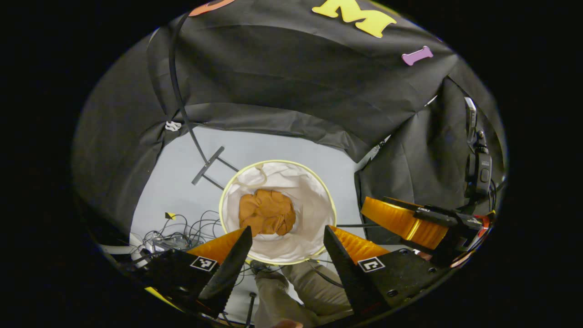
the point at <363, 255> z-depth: 8.4 centimetres
